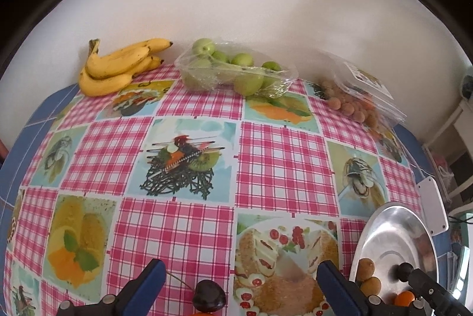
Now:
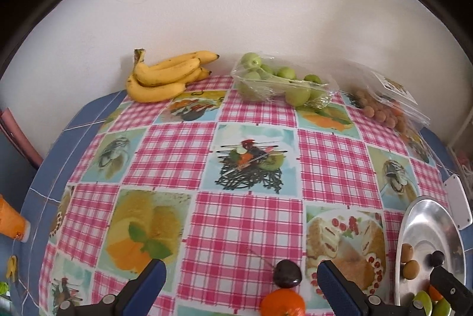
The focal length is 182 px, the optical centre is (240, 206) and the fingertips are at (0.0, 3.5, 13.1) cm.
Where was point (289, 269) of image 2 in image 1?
[209, 291]
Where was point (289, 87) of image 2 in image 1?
[238, 74]
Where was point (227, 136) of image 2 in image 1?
[161, 132]
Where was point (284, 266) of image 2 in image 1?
[204, 287]
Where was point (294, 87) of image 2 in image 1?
[243, 74]
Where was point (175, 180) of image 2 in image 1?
[104, 185]
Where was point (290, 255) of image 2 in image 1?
[215, 273]
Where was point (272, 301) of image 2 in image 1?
out of view
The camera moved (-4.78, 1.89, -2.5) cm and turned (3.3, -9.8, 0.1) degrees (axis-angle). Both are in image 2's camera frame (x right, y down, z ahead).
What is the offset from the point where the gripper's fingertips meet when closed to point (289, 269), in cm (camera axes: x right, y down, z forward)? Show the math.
Same point in image 1: (209, 291)
Lens distortion: too large to triangulate
Depth by eye ≈ 15.7 cm
Right of the camera ≈ 4.5 cm
Down from the camera ≈ 5.7 cm
Offset = (right, down, depth) − fingertips = (4.5, 5.7, 15.7) − (0.0, 3.5, 13.1) = (4.5, 2.2, 2.6) cm
If I closed now, would that point be between the fingertips? no
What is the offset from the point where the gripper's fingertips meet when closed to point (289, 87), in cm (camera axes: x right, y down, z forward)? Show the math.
Same point in image 1: (238, 74)
Lens distortion: too large to triangulate
Depth by eye ≈ 24.3 cm
Right of the camera ≈ 8.1 cm
Down from the camera ≈ -19.4 cm
Offset = (right, down, depth) − fingertips = (8.1, -19.4, 24.3) − (0.0, 3.5, 13.1) = (8.1, -22.9, 11.2) cm
If I closed now, would that point be between the fingertips? no
